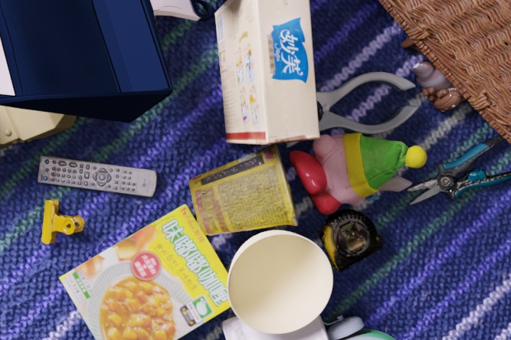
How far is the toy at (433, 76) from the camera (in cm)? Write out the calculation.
Edges: (402, 42), (459, 105)
Physical span parallel to the image plane ≈ 9.9 cm
Span in the image = sqrt((459 - 402)^2 + (105 - 42)^2) = 85 px
Focal length ≈ 700 px
Depth = focal length * physical span / span in the image = 700 * 9.9 / 85 = 81.5 cm
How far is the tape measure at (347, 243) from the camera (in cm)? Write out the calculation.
Edges: (324, 249), (372, 222)
Physical span parallel to the image plane ≈ 6.7 cm
Span in the image = sqrt((372 - 324)^2 + (249 - 222)^2) = 55 px
Depth = focal length * physical span / span in the image = 700 * 6.7 / 55 = 85.3 cm
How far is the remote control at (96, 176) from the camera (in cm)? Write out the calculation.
Edges: (38, 169), (156, 184)
Physical span parallel to the image plane ≈ 13.9 cm
Span in the image = sqrt((156 - 38)^2 + (184 - 169)^2) = 119 px
Depth = focal length * physical span / span in the image = 700 * 13.9 / 119 = 81.8 cm
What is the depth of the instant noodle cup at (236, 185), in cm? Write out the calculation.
Edges: (193, 206), (289, 186)
Physical span parallel to the image plane ≈ 11.2 cm
Span in the image = sqrt((289 - 193)^2 + (206 - 186)^2) = 98 px
Depth = focal length * physical span / span in the image = 700 * 11.2 / 98 = 80.0 cm
